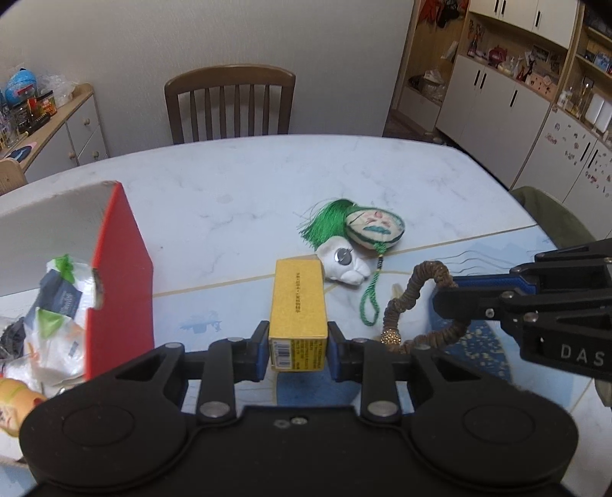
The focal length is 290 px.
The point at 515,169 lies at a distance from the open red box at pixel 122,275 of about 2.164m.
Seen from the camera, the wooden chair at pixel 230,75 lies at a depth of 0.734m.
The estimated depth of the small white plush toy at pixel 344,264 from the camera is 0.245m.
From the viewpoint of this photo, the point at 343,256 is 0.246m away.
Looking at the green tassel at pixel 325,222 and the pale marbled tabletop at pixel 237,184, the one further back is the pale marbled tabletop.
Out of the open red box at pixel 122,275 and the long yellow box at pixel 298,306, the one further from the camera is the open red box.
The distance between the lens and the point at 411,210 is 0.351m.
